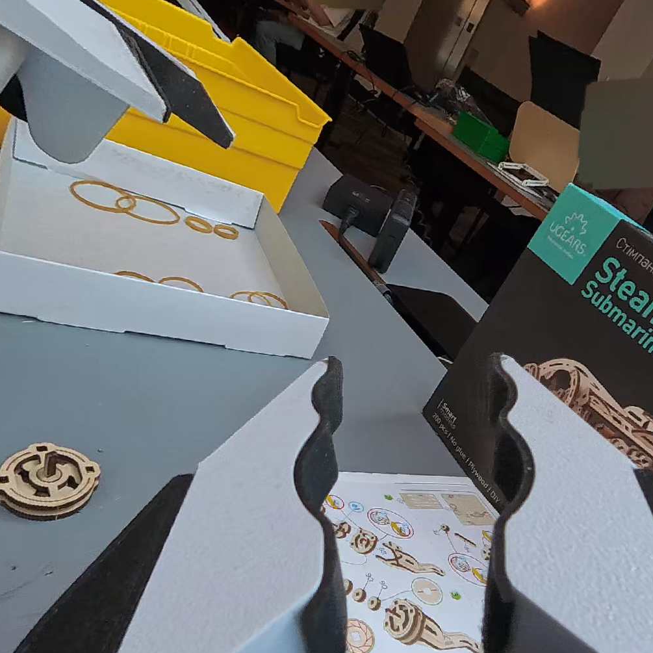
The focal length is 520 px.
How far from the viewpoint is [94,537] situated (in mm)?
200

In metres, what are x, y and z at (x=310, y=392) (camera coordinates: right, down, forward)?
(-0.003, 0.016, 0.116)

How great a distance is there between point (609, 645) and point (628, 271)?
227mm

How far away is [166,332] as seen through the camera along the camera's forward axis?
12.39 inches

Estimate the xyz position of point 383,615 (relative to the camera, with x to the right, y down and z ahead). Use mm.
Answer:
(22, 115, 190)

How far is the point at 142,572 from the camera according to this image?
0.076m

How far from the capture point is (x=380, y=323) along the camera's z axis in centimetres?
44.8

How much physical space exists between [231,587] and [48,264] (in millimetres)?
241

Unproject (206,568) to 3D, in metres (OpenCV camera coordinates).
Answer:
(-0.017, 0.035, 0.075)

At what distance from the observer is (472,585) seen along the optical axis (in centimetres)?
21.9

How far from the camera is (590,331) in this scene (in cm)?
25.2

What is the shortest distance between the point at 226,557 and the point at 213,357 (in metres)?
0.249

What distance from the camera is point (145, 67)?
0.592 ft

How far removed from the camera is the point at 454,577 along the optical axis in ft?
0.724

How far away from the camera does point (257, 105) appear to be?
470 mm
